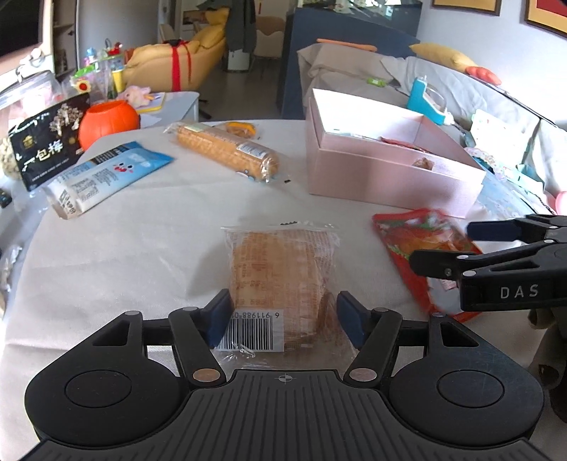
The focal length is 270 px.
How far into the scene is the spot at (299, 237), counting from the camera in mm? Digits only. 154
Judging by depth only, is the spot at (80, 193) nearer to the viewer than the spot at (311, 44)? yep
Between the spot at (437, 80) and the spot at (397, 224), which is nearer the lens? spot at (397, 224)
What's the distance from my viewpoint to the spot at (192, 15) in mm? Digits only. 3605
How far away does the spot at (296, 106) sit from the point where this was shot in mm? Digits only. 1821
